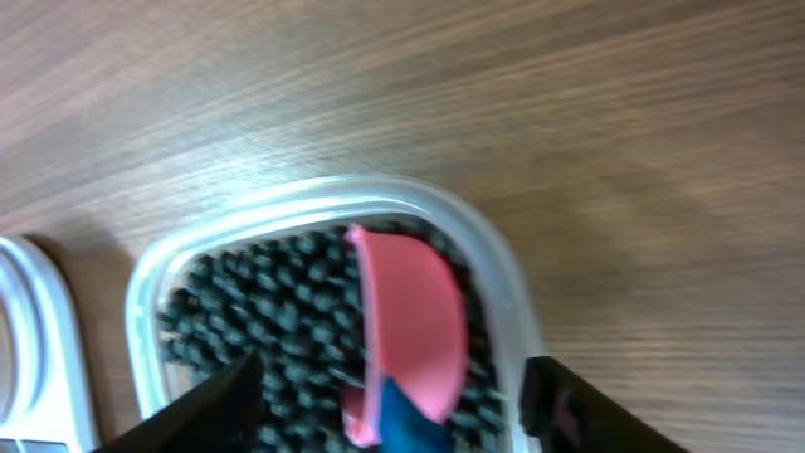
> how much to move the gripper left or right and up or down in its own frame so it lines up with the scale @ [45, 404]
25.7 centimetres left and 16.9 centimetres down
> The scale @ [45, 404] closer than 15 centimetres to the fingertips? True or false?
False
